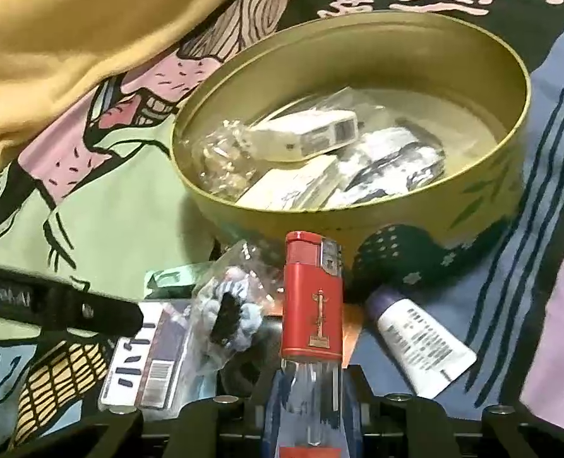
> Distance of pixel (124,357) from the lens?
Around 280 mm
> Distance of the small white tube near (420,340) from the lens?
Around 247 mm
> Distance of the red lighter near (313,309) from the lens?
Around 138 mm
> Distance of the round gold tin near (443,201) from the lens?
Around 246 mm
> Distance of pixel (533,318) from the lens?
Around 241 mm
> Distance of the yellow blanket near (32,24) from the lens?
Around 491 mm
